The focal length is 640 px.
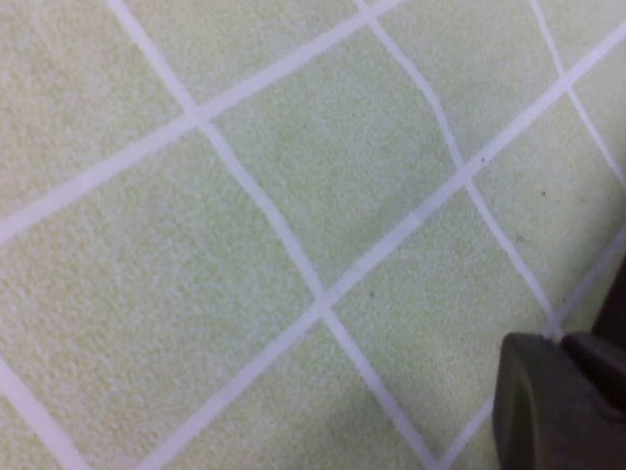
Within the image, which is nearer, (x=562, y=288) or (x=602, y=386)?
(x=602, y=386)

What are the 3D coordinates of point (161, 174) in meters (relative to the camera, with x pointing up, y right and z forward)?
(0.010, -0.025, 0.105)

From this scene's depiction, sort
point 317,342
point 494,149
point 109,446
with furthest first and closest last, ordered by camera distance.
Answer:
point 494,149
point 317,342
point 109,446

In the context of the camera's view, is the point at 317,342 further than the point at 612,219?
No

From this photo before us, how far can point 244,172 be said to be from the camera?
0.113m

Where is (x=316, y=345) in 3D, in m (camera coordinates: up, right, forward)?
(-0.020, 0.001, 0.115)

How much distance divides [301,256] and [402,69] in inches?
1.93

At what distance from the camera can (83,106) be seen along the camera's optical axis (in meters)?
0.101

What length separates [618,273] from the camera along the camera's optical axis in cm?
16.1

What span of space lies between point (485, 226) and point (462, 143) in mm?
19

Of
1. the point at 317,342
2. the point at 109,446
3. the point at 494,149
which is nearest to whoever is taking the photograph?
the point at 109,446

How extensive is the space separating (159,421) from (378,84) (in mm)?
78

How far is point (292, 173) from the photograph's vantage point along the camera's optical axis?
11.8 cm

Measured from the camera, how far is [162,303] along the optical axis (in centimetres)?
10.1

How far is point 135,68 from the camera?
10.7cm

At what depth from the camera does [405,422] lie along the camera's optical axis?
12.2 centimetres

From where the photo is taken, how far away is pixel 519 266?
146mm

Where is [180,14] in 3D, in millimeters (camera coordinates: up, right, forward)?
(38, -23, 113)

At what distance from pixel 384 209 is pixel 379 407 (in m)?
0.038

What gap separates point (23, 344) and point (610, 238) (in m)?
0.138

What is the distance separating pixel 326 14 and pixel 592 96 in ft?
0.269

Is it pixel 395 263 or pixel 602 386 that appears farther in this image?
pixel 395 263

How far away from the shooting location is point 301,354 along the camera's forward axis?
0.113 meters
